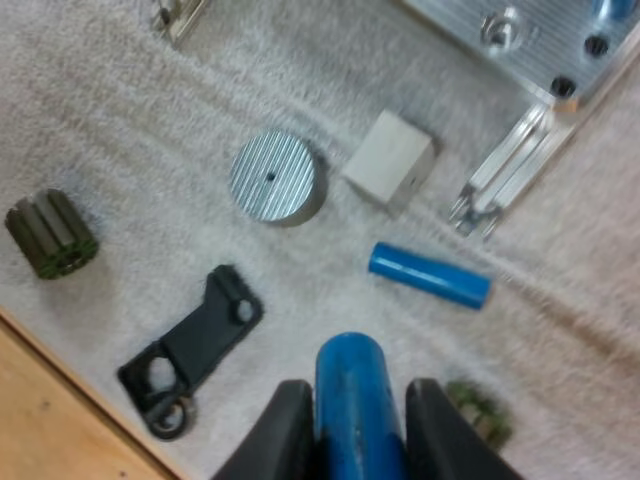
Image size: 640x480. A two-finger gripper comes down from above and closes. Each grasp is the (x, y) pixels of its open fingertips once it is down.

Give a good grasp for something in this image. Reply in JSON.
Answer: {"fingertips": [[416, 310], [441, 240]]}

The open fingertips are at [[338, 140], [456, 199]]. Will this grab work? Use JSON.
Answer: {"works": true}

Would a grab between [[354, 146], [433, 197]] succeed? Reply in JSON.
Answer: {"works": true}

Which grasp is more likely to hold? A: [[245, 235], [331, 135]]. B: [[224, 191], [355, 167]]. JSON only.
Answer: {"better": "A", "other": "blocked"}

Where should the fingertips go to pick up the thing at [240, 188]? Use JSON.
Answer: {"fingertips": [[256, 237], [313, 127]]}

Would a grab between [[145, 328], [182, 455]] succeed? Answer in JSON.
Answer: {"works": true}

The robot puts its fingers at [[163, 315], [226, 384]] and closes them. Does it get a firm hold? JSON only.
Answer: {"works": true}

